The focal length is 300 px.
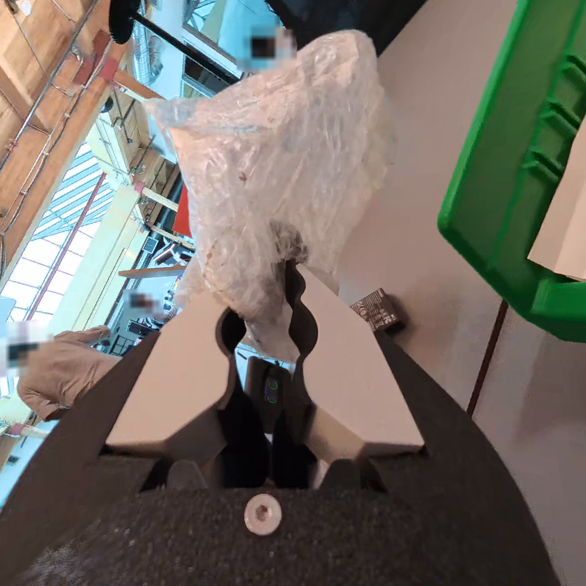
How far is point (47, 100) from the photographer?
3824 mm

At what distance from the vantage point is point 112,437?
0.06 m

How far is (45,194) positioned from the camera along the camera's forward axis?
3.83 metres

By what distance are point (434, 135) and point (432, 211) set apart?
115mm

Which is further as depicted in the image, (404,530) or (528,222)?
(528,222)

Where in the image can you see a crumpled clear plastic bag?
[278,145]

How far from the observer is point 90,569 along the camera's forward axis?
40 millimetres

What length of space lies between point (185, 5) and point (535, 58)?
607.0 centimetres

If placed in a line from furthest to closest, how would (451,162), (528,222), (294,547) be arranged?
(451,162) > (528,222) > (294,547)

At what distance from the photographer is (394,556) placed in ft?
0.15

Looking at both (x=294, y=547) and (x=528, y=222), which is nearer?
(x=294, y=547)

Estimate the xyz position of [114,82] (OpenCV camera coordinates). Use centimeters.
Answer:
(-261.4, -303.2, 428.4)

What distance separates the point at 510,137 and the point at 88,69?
5795mm

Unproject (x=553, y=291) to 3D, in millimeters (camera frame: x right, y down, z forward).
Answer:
(98, 0, 126)

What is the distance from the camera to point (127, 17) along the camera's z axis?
201.0 cm

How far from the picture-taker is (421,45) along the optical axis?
19.83 inches

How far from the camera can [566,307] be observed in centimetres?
11.9

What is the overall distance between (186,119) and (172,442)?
0.13m
